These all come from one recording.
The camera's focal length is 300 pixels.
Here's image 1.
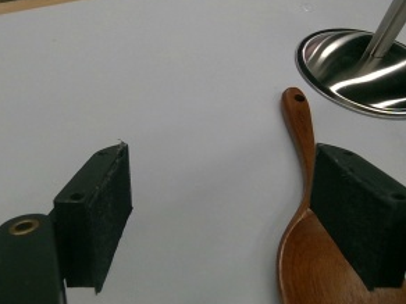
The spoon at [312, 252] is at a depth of 19.1cm.
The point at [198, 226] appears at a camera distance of 20.4cm.
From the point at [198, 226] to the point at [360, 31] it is 30.9cm.
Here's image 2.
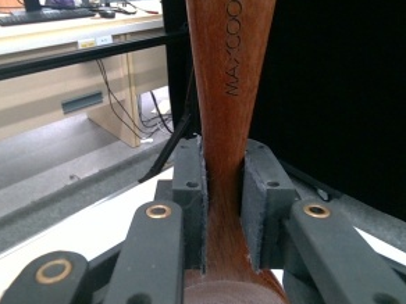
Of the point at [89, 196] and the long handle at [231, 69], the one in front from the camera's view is the long handle at [231, 69].
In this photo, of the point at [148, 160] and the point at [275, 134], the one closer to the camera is the point at [275, 134].
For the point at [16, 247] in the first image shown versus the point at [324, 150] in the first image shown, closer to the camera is the point at [16, 247] in the first image shown.
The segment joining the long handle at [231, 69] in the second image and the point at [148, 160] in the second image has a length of 165.2cm.
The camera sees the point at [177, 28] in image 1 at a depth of 34.8cm.
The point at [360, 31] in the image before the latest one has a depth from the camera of 35.7cm.
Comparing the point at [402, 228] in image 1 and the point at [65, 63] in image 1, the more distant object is the point at [65, 63] in image 1.
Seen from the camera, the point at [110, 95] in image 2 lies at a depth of 154.1cm.
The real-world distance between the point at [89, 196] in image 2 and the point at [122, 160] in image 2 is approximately 31.5cm.
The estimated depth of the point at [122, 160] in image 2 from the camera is 168.7cm.
